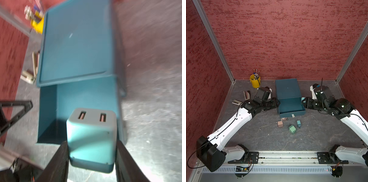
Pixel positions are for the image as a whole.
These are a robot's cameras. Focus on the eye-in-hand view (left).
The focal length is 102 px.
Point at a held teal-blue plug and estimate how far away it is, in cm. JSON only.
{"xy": [92, 135], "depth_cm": 7.7}
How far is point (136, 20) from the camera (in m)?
0.408
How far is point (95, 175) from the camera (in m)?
0.357
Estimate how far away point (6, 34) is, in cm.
64.3
